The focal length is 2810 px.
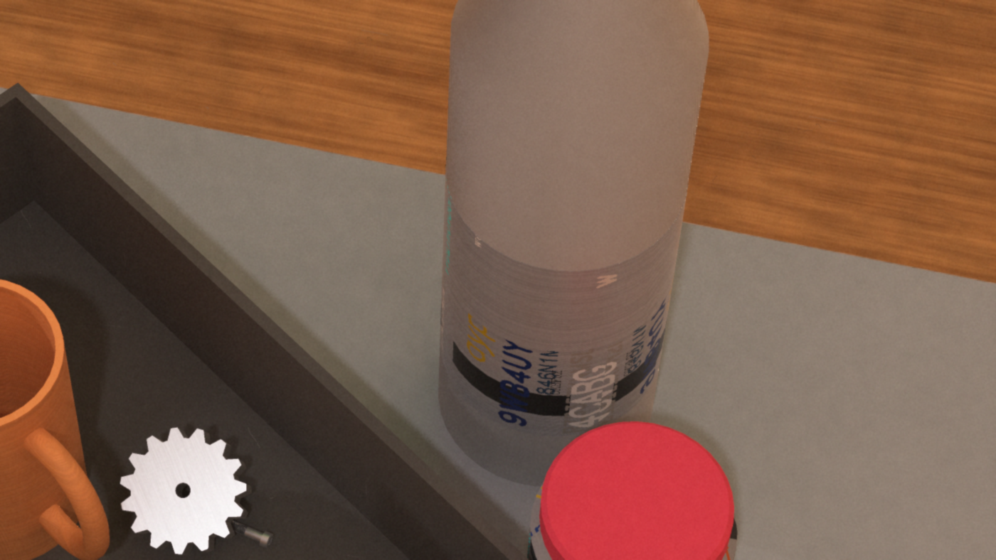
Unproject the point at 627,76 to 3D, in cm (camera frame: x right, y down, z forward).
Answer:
(4.2, -6.7, 92.1)

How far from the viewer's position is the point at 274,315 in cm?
116.3

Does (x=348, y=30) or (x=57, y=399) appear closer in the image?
(x=57, y=399)

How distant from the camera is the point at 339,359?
115.2 centimetres

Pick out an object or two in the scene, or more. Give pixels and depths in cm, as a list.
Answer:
- bolt (253, 534): 109.7 cm
- gear (168, 482): 107.9 cm

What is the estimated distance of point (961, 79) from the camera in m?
2.328

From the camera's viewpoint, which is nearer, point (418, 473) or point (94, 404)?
point (418, 473)

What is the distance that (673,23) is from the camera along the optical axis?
0.929 metres

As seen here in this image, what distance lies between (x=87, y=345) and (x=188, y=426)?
58 mm

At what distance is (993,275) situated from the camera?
2.220 metres

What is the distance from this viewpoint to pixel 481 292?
3.367 ft

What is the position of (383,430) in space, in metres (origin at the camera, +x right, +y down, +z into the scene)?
(-0.043, 0.056, 1.047)

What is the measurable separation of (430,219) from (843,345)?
18.2cm

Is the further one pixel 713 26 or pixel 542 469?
pixel 713 26

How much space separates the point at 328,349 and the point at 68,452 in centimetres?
16.3

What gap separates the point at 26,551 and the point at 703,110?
4.223 ft

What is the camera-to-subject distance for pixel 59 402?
3.385 ft

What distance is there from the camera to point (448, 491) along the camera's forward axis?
1.034 m
